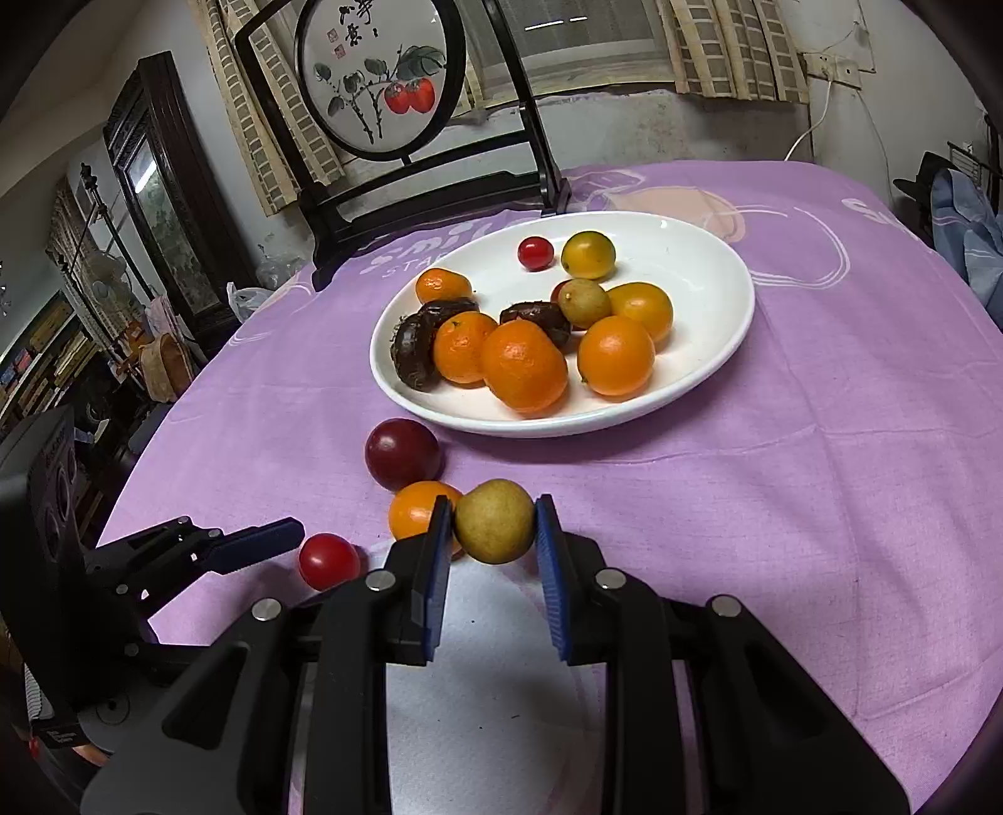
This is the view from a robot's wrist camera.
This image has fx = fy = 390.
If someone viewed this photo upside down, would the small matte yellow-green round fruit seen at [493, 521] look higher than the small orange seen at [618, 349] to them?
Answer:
yes
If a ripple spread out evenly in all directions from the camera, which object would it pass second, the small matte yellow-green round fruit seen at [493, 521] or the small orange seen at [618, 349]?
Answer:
the small orange
